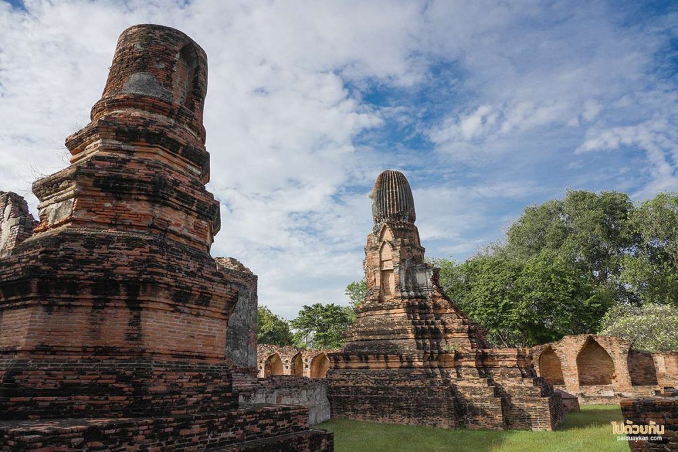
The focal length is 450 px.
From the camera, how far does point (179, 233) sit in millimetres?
5906

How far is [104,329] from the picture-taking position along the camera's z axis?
4875 millimetres

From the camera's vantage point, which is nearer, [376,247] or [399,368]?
[399,368]

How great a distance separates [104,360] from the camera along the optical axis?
4.75m

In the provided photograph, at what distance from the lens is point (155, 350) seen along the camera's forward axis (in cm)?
495

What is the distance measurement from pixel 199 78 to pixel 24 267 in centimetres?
406

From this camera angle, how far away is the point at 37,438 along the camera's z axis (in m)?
3.51

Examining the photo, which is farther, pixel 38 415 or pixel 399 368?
pixel 399 368

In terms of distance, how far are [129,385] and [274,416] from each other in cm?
175

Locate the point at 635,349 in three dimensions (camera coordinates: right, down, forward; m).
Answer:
(14.35, 5.97, 21.59)

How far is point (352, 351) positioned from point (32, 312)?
10.8 m

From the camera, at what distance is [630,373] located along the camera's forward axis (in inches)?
839

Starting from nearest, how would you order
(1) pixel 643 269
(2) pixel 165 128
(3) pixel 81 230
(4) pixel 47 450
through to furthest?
1. (4) pixel 47 450
2. (3) pixel 81 230
3. (2) pixel 165 128
4. (1) pixel 643 269

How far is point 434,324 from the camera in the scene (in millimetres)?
14086

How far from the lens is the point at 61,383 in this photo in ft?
14.8

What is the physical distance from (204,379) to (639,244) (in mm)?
33078

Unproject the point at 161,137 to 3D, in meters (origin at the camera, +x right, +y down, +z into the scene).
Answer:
(-2.48, -1.24, 6.21)

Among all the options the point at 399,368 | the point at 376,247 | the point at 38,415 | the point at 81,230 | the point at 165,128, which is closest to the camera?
the point at 38,415

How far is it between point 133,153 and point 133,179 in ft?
2.21

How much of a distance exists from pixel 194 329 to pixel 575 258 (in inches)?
1279

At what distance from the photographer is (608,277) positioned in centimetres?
3080

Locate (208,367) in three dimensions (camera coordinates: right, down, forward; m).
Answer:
(-1.58, 1.72, 5.40)
